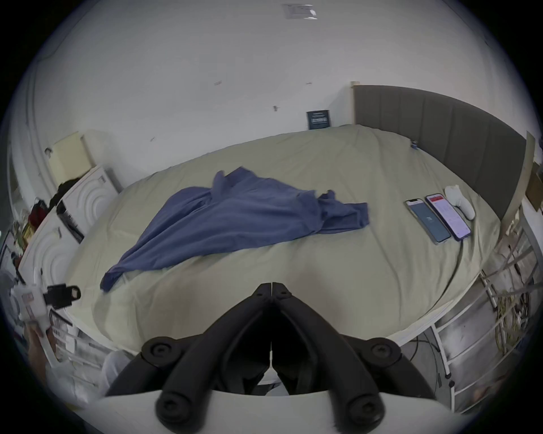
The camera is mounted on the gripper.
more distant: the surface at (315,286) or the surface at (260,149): the surface at (260,149)
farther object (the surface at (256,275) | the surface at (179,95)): the surface at (179,95)
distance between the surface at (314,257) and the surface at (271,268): 78 mm
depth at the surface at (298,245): 297 mm
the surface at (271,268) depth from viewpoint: 271 mm
